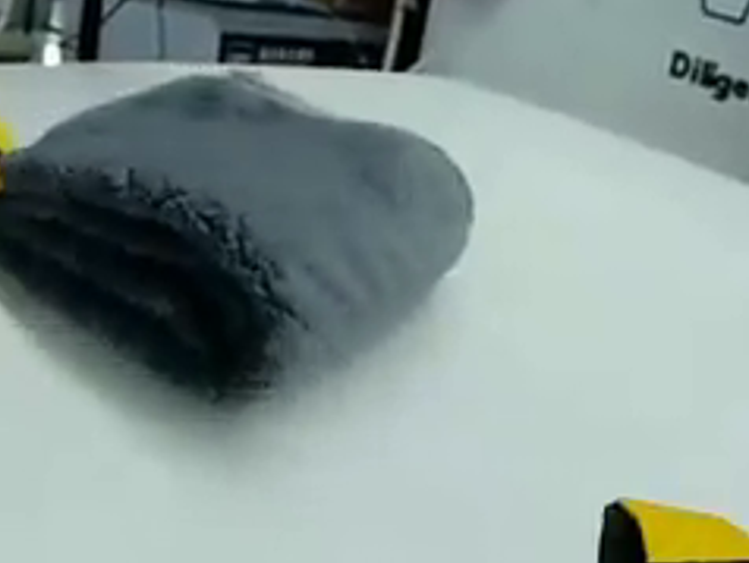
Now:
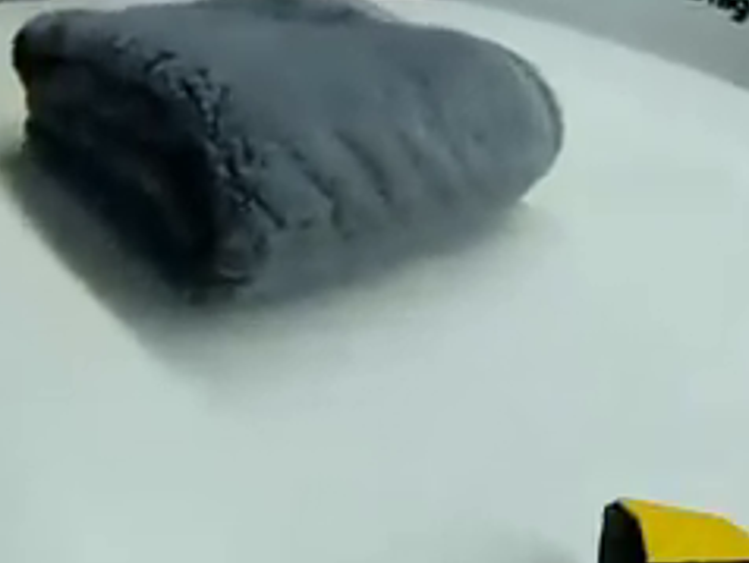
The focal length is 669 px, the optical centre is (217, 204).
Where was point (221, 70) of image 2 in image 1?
[211, 183]
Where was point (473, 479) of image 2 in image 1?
[406, 541]
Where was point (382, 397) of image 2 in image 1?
[334, 469]
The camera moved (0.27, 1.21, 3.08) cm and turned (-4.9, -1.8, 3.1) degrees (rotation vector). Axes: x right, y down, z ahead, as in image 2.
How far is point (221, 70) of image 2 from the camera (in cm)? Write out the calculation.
Same point in image 1: (211, 183)
Lens distortion: small
Without the rotation = (211, 183) rotated by (4.9, 1.8, -3.1) degrees = (229, 125)
Parallax in y = 125 - 70 = 55 px
Pixels from centre = 125 - 204 = -79 px
Depth = (focal length × move down - pixels from centre × move ahead) / parallax = (669 × 1.21 - (-79) × 3.08) / 55 = (809.49 - (-243.32)) / 55 = 1052.81 / 55 = 19.1 cm
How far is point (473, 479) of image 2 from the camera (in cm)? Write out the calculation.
Same point in image 1: (406, 541)
Lens distortion: too large to triangulate
Estimated depth ≈ 13.7 cm
